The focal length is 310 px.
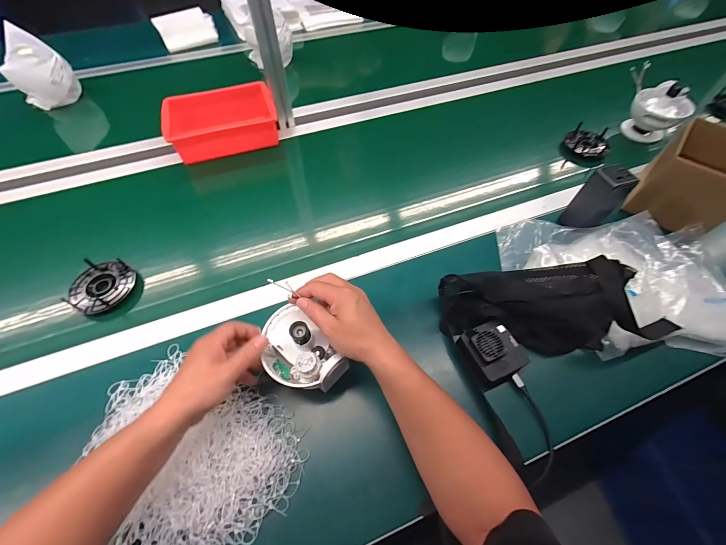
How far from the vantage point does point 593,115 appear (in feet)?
2.405

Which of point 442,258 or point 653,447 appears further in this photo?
point 653,447

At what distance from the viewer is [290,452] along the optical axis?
407 millimetres

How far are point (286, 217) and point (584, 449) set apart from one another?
3.979ft

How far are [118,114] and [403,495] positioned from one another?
1288 mm

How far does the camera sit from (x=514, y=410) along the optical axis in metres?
0.435

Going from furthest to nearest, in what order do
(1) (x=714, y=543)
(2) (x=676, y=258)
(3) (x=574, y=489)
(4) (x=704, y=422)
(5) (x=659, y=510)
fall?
1. (3) (x=574, y=489)
2. (5) (x=659, y=510)
3. (1) (x=714, y=543)
4. (4) (x=704, y=422)
5. (2) (x=676, y=258)

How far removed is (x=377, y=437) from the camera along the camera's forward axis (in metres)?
0.434

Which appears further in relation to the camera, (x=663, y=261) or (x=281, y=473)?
(x=663, y=261)

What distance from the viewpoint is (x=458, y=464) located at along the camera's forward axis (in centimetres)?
31.8

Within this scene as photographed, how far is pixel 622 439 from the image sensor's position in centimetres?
85.8

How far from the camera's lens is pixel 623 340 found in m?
0.467

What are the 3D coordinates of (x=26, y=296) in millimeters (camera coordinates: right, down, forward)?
(-1151, 82, 1060)

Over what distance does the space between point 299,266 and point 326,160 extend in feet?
1.600

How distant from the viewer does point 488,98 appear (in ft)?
2.674

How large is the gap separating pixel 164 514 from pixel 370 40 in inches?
68.86

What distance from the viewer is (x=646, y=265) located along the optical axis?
0.505 m

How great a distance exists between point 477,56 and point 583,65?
39.96 inches

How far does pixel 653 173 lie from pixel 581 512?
107.4 cm

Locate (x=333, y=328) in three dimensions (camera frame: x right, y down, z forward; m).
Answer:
(-0.035, 0.065, 0.362)

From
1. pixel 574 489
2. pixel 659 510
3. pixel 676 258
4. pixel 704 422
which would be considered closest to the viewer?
pixel 676 258

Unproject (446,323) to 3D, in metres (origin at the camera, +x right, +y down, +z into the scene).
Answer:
(0.130, 0.080, 0.485)

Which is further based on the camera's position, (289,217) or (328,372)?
(289,217)
